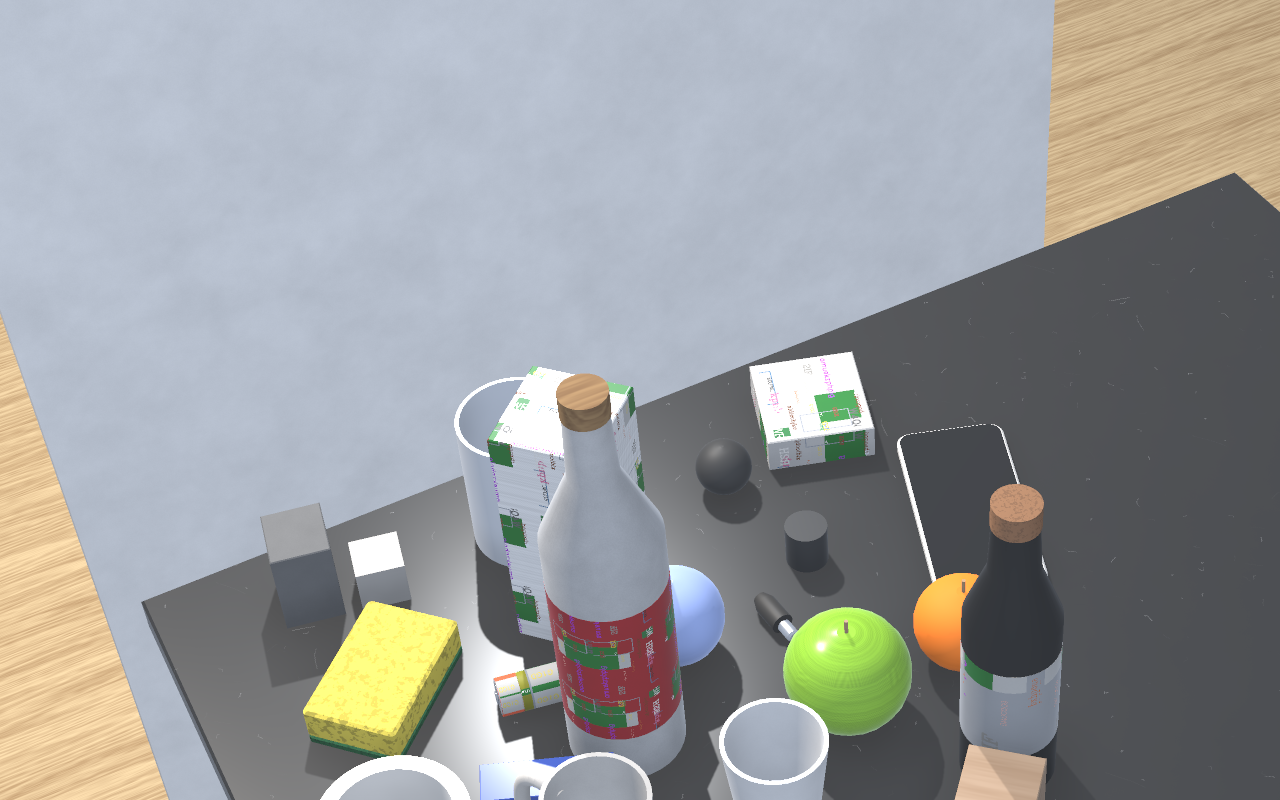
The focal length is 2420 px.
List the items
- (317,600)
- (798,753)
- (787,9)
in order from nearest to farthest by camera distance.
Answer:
(798,753) < (317,600) < (787,9)

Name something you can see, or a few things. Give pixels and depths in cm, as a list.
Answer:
- battery [528, 689]: 155.9 cm
- cube [380, 569]: 163.3 cm

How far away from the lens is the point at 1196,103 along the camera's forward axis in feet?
10.176

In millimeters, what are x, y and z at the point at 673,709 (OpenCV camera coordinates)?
(21, 194, 1511)

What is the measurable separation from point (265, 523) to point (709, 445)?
1.021 feet

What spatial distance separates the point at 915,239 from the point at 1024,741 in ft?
2.749

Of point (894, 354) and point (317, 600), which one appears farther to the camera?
point (894, 354)

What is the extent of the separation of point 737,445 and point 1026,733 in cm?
33.3

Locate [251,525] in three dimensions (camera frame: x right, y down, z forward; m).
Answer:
(-0.332, 0.107, 2.063)

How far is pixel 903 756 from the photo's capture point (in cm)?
152.5

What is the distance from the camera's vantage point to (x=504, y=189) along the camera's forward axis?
6.442 feet

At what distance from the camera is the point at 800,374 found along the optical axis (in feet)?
5.740

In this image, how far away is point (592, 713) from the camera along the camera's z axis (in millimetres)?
1490

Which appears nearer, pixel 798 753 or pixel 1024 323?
pixel 798 753

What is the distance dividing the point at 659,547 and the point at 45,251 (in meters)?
0.628

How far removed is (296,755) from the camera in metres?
1.565

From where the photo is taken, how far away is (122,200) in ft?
5.923

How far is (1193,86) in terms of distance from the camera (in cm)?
312.8
